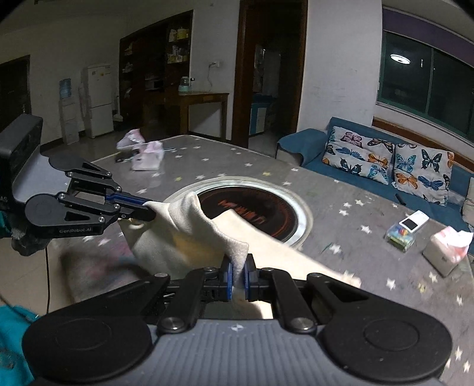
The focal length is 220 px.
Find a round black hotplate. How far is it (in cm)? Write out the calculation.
Pixel: (262, 208)
Edge pixels: (200, 193), (297, 223)
Size in pixels = √((297 − 200)² + (223 − 193)²) = 102 px
True size ≈ 23.7 cm
Distance from the camera = focal length × true size / size in pixels = 220 × 23.7 / 102 = 51.1 cm
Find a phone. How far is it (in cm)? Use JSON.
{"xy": [415, 220], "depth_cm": 44.2}
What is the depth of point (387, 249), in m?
0.370
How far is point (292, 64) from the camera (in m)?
3.166
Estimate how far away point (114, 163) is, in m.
0.671
